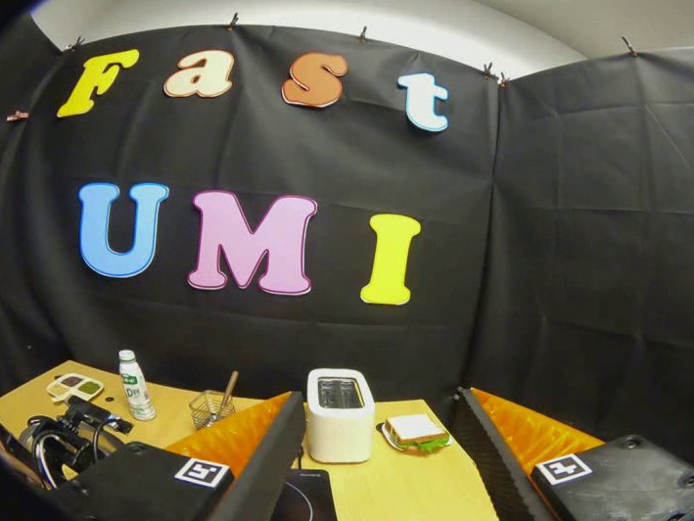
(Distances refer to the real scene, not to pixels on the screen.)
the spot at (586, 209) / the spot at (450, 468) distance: 89.2 cm
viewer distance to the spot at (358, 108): 95.7 cm
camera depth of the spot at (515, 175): 100.9 cm
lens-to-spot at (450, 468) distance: 47.2 cm
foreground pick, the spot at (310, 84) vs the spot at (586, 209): The spot at (586, 209)
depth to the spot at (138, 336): 83.3 cm
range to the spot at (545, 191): 89.2 cm
